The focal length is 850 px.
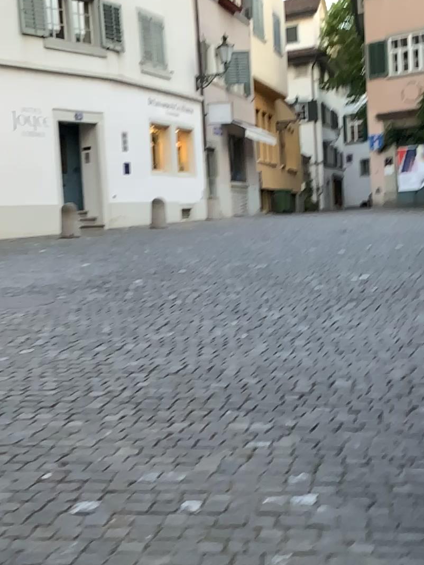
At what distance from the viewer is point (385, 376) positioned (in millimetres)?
5014

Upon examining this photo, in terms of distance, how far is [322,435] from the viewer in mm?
4108

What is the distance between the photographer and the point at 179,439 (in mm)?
4194

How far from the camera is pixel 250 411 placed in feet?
15.0

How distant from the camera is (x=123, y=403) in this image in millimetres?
4868

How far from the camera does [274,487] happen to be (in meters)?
3.49
